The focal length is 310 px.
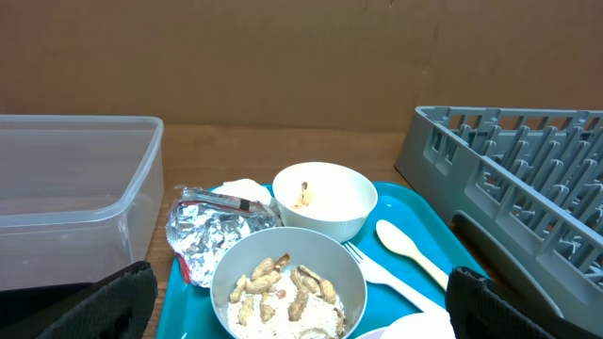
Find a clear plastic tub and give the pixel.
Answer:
(65, 197)

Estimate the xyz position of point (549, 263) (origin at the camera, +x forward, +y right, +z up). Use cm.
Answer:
(26.6, 21.8, -8.1)

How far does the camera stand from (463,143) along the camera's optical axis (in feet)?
1.207

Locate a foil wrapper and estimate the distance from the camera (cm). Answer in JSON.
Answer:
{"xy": [209, 231], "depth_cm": 28.9}

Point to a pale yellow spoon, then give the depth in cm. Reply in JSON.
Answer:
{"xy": [411, 250], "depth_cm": 32.8}

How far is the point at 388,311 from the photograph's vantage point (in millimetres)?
273

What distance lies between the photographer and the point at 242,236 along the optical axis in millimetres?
289

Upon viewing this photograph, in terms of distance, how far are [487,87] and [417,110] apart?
0.900ft

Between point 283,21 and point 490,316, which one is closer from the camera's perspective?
point 490,316

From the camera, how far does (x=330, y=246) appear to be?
10.93 inches

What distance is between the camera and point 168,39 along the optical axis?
0.523m

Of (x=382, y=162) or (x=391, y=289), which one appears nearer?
(x=391, y=289)

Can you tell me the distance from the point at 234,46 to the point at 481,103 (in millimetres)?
518

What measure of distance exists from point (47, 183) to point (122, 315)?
38.6 cm

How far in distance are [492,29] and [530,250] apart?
1.539ft

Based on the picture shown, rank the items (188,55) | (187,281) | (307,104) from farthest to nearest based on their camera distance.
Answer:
(307,104) > (188,55) > (187,281)

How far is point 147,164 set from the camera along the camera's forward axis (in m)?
0.273

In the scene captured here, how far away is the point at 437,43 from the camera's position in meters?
0.573

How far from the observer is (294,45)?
54.8 centimetres

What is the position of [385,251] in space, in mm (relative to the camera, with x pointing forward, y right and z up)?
(337, 92, -90)
